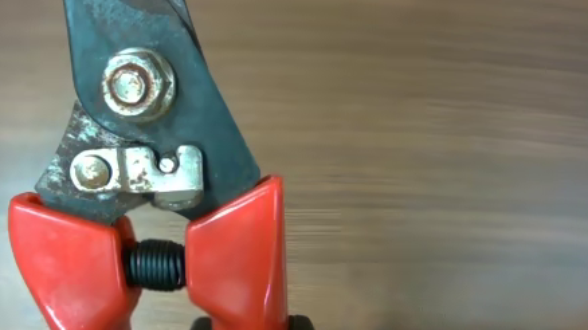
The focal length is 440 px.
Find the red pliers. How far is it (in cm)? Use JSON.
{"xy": [152, 149], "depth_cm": 7.6}
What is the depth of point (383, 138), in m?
0.369
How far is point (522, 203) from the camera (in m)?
0.360
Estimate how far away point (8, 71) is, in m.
0.369
